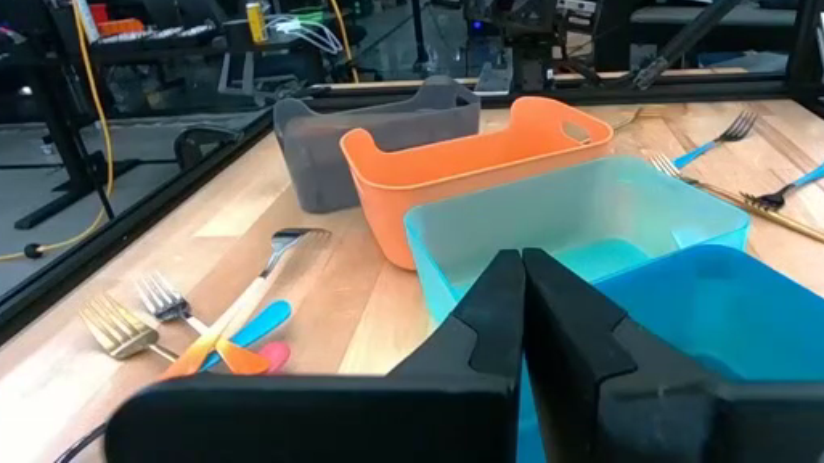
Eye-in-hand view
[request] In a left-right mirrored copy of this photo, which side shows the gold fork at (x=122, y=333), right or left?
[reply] right
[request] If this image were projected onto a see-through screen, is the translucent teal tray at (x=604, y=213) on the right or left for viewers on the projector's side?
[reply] right
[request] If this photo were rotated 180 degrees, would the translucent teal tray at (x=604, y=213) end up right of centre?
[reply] no
